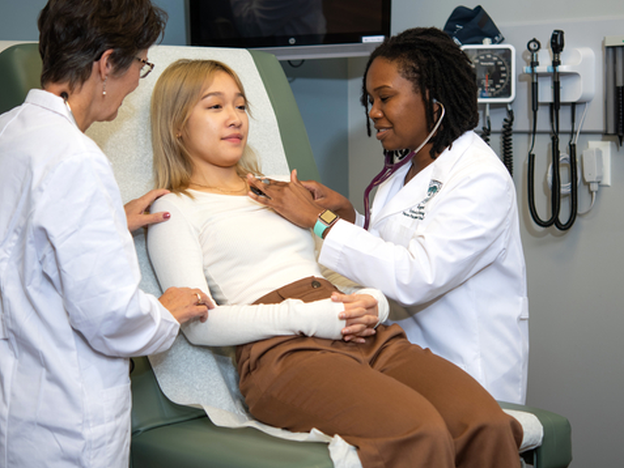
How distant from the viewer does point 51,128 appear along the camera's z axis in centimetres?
107

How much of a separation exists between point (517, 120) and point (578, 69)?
25cm

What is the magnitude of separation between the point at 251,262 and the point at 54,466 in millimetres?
564

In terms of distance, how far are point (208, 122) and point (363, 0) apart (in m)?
0.91

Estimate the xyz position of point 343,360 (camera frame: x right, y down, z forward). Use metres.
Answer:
(0.06, 0.23, 1.31)

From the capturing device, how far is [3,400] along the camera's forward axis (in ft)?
3.55

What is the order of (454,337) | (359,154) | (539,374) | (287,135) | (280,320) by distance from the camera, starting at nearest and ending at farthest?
1. (280,320)
2. (454,337)
3. (287,135)
4. (539,374)
5. (359,154)

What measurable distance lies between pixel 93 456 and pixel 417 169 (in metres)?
0.99

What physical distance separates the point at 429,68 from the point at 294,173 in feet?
1.26

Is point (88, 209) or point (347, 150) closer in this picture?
point (88, 209)

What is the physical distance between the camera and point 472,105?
5.43ft

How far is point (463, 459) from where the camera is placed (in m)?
1.20

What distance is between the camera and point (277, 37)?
2.27m

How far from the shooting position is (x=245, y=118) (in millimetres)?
1655

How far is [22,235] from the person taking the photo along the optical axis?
1052 mm

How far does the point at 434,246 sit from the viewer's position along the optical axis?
4.82ft

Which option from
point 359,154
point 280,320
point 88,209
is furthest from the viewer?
point 359,154

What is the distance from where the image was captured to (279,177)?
175cm

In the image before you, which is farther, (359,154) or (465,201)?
(359,154)

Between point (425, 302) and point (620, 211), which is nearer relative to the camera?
point (425, 302)

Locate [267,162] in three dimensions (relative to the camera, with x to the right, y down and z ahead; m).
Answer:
(-0.11, -0.18, 1.82)

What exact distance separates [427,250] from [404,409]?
401 mm

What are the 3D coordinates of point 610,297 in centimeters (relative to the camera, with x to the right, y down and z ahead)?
(87, 18, 210)
